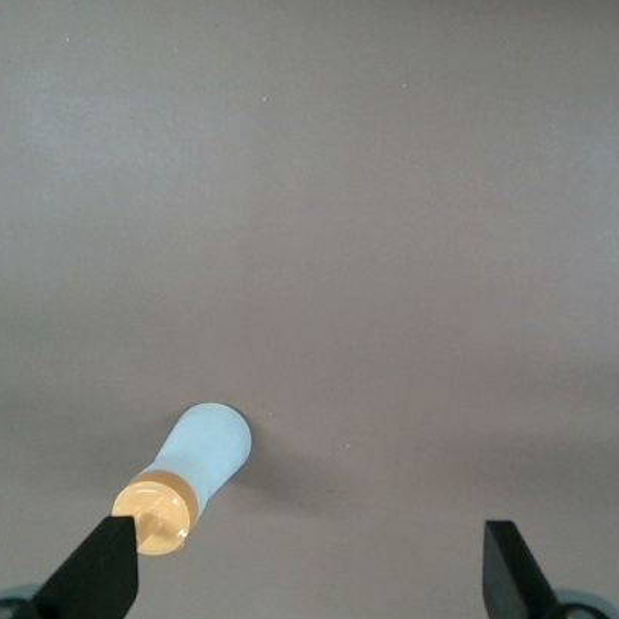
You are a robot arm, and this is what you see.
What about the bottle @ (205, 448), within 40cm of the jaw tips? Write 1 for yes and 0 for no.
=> 1
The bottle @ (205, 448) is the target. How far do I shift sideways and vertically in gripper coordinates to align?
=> left by 10.0cm; down by 7.4cm
